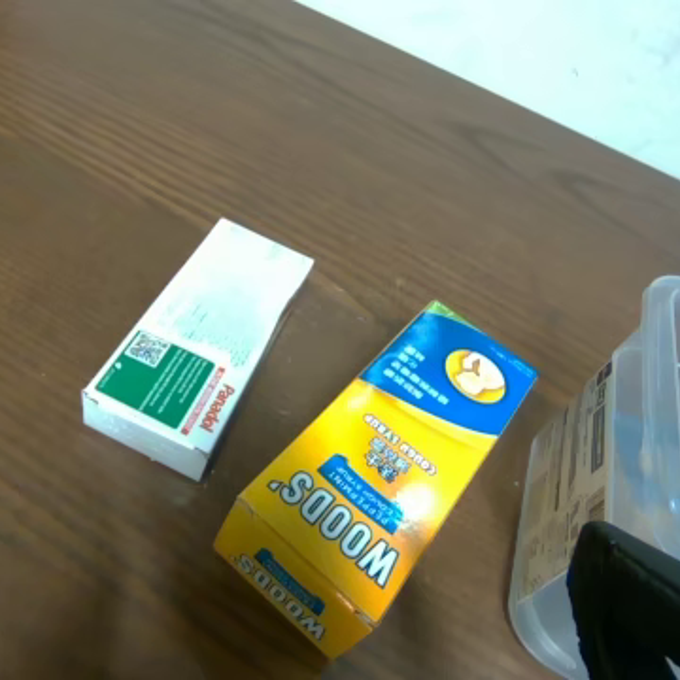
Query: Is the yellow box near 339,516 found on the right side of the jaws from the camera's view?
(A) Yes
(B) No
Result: (A) Yes
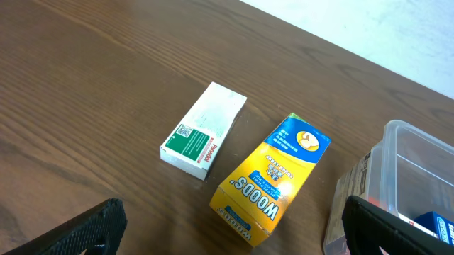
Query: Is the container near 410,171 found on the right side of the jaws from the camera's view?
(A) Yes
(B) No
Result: (A) Yes
